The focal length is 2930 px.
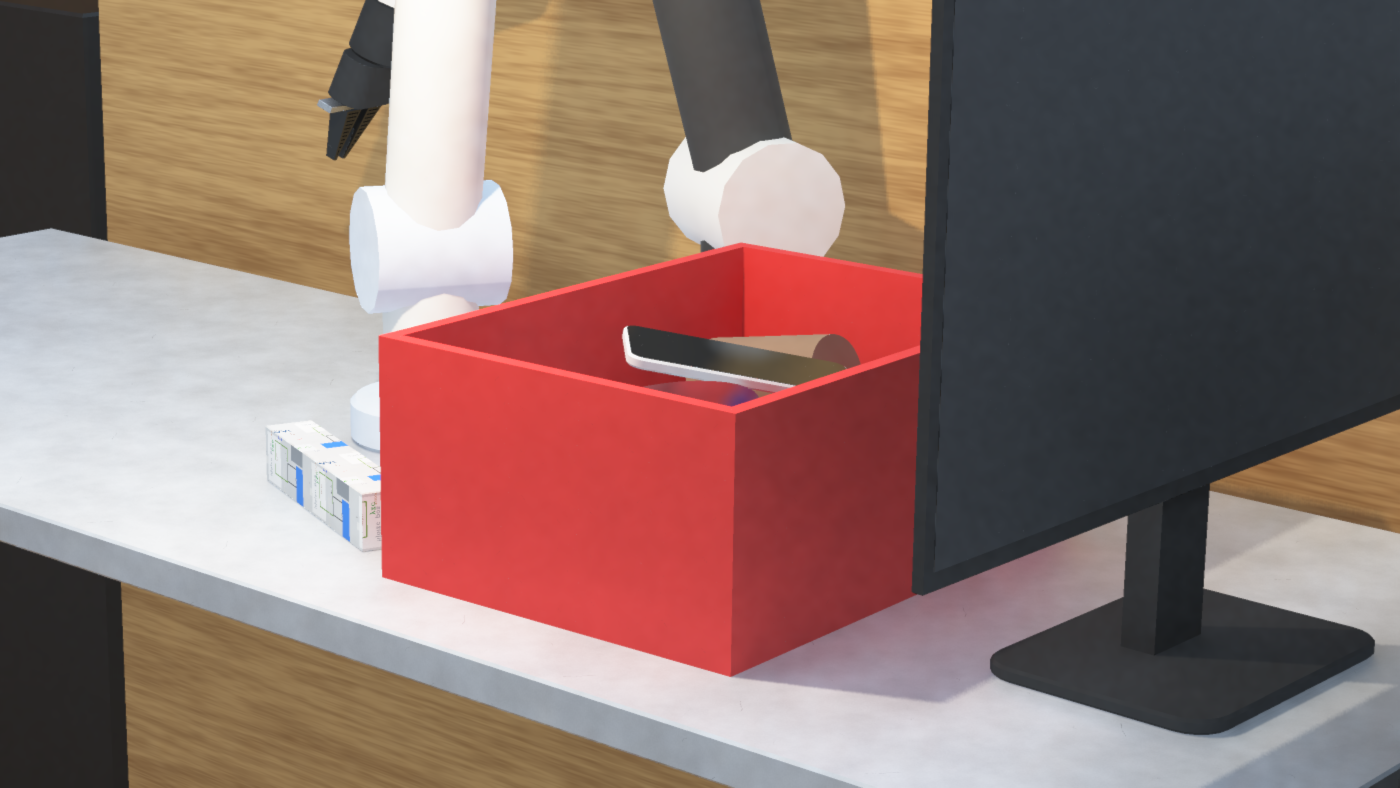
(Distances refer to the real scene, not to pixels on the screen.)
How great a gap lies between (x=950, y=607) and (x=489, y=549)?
1.016ft

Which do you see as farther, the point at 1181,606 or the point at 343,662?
the point at 343,662

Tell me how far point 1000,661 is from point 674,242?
0.895 metres

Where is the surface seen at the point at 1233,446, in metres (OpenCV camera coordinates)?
(0.337, 0.033, 1.850)

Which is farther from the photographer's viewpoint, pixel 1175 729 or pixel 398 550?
pixel 398 550

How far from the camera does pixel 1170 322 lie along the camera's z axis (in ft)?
5.791

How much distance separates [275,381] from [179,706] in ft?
2.807

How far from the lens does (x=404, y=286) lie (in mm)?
2254

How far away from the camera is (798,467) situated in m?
1.843

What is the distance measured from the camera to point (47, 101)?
132.98 inches

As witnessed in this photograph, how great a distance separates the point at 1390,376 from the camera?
78.59 inches

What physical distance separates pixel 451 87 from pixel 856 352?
14.29 inches

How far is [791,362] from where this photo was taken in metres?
2.035

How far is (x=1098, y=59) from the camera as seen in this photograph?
1.654 metres

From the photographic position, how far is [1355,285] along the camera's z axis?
1.934m

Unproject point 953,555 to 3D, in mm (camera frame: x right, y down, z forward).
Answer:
(141, 90, 1634)

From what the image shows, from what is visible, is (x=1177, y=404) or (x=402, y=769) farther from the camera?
(x=402, y=769)
